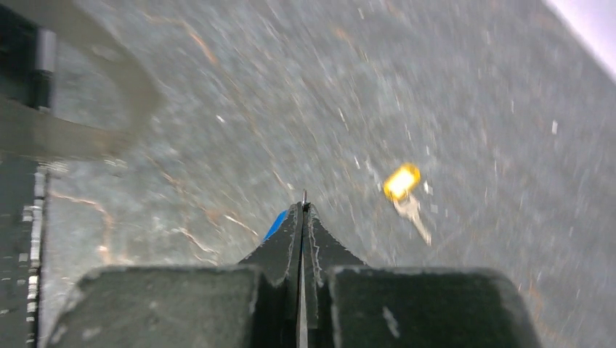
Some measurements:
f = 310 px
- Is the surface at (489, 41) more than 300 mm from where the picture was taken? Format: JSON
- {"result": true}
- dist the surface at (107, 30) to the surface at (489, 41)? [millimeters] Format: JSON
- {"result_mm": 497}
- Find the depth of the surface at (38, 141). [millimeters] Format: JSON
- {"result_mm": 293}
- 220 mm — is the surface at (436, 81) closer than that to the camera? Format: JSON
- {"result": false}
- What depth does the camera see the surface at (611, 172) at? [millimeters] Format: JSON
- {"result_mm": 361}
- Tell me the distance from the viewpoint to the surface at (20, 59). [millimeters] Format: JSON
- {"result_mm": 325}
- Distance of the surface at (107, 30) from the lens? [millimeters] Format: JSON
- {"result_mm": 365}
